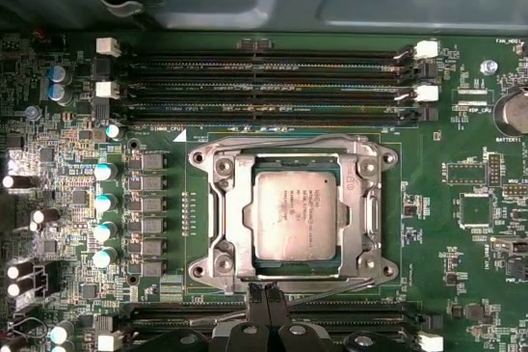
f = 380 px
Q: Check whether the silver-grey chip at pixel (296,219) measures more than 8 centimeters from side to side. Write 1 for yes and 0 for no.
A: 0
